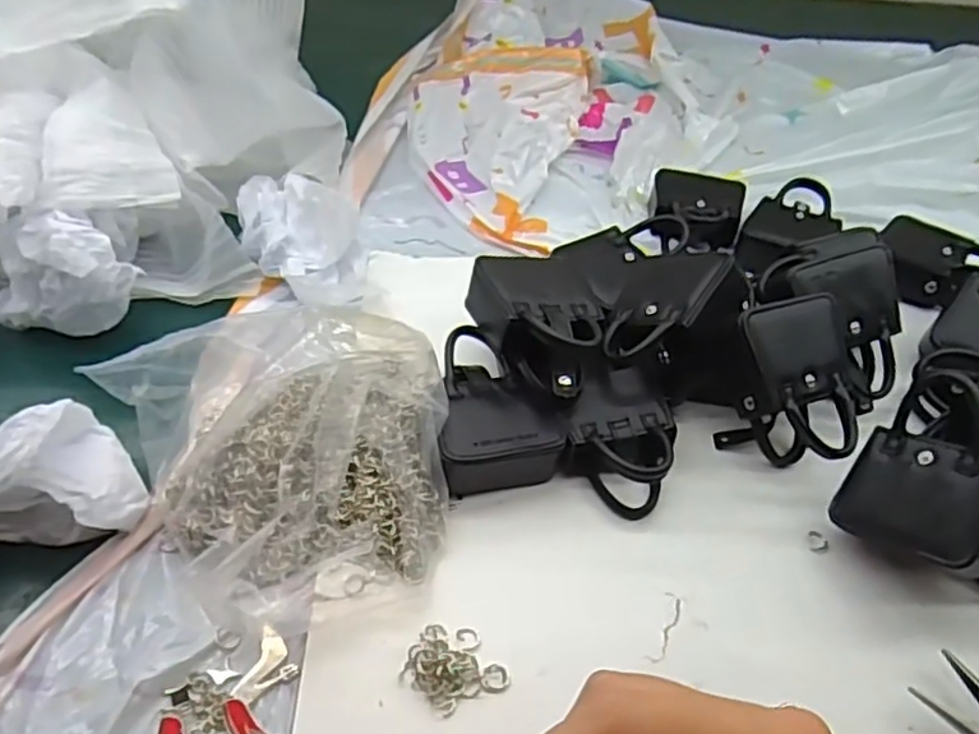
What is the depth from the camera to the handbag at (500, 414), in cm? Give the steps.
Edges: (470, 325), (470, 496)
Physical size across the view ~ 10.4 cm
Apparent size = 496 - 325 = 171 px
Focal length ~ 750 px
Depth = focal length * physical size / apparent size = 750 * 10.4 / 171 = 45.6 cm
